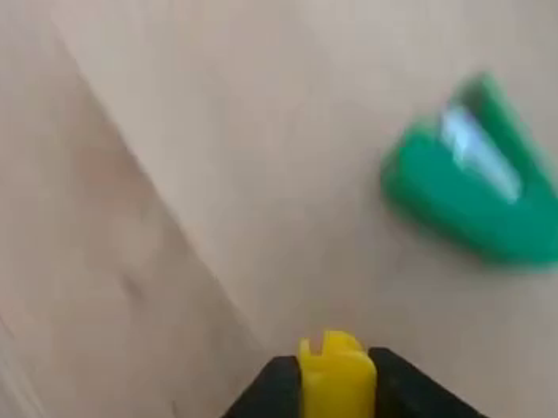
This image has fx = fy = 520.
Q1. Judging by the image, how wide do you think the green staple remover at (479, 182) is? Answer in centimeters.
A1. Approximately 2.4 cm.

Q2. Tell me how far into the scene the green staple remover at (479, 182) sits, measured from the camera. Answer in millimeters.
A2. About 96 mm from the camera.

